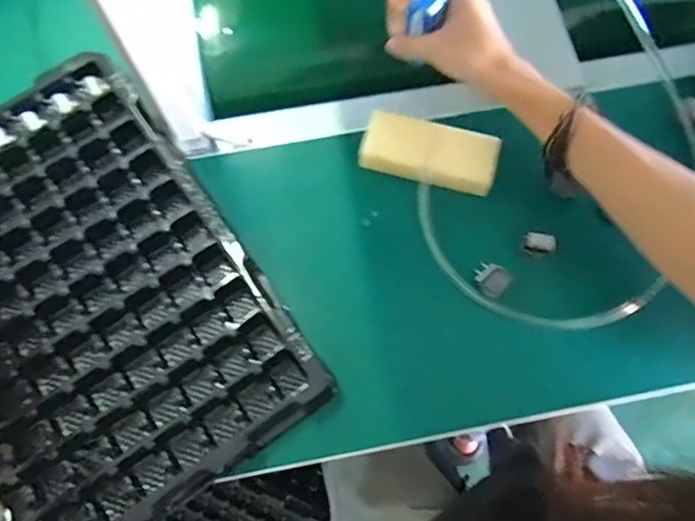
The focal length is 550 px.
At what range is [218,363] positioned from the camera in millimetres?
467

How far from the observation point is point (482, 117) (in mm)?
513

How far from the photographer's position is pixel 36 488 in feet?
1.390

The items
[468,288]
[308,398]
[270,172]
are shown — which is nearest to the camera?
[308,398]

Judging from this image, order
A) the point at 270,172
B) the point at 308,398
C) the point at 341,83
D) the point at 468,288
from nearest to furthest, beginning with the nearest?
the point at 308,398 → the point at 468,288 → the point at 270,172 → the point at 341,83

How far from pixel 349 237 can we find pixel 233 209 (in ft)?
0.369

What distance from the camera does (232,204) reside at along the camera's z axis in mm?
521

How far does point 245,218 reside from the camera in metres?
0.518

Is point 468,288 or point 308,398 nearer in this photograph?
point 308,398

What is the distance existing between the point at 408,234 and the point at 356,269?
0.057 metres

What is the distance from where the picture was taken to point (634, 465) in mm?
567

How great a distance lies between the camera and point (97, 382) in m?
0.450

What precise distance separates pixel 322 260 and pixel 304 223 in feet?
0.130

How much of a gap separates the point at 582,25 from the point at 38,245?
62.8 cm

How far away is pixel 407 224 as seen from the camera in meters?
0.501

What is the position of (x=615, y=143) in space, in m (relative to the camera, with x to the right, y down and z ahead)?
(0.202, -0.087, 0.414)

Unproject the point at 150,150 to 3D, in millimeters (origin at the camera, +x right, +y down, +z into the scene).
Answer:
(-178, -99, 506)

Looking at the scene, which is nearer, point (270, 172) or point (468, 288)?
point (468, 288)

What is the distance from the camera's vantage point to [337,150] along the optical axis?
0.530 meters

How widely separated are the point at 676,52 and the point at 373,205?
0.351 m

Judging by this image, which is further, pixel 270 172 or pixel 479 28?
pixel 270 172

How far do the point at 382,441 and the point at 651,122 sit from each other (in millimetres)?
389

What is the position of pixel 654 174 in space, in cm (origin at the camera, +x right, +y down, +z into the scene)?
(22.3, -6.2, 39.6)
